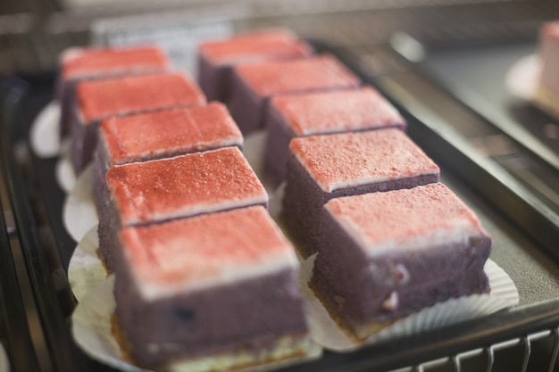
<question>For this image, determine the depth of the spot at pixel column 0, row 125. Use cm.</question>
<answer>54.6 centimeters</answer>
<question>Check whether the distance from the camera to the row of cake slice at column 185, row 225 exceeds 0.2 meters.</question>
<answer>yes</answer>
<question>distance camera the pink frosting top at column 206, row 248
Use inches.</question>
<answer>14.9 inches</answer>
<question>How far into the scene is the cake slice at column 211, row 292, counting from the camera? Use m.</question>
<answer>0.368 meters</answer>
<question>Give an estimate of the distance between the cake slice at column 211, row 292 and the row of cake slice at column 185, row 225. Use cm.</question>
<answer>3.6 centimeters</answer>
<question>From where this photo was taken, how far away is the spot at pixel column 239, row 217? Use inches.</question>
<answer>15.6 inches</answer>
